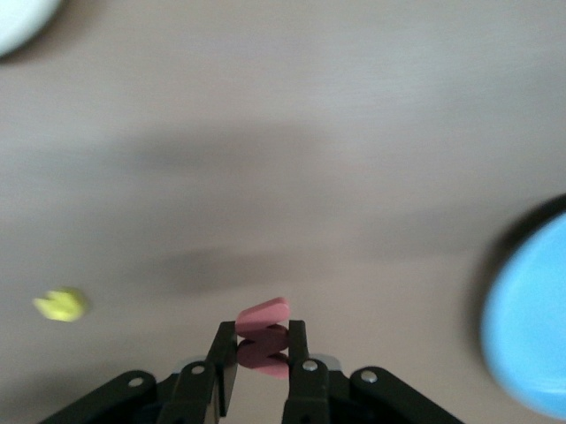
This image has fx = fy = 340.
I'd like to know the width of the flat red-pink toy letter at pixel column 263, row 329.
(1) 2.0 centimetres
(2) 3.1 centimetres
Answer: (1) 2.0 centimetres
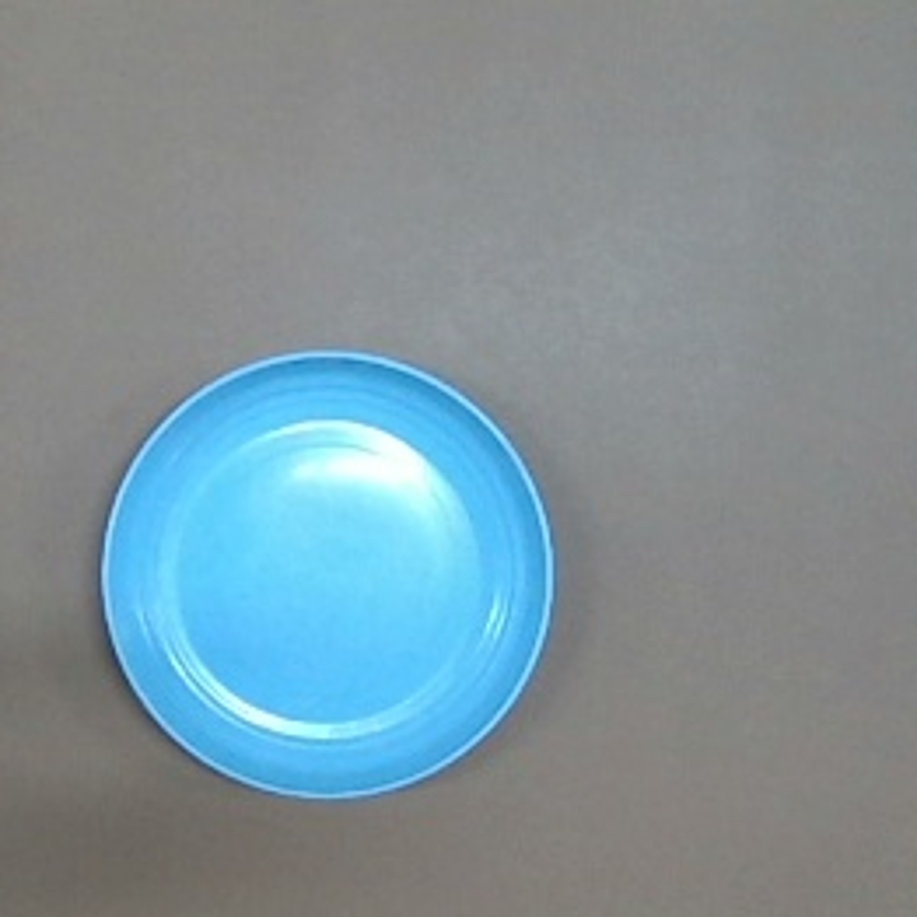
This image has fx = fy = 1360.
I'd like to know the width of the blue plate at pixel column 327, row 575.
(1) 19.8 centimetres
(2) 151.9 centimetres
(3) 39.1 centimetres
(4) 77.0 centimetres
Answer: (1) 19.8 centimetres
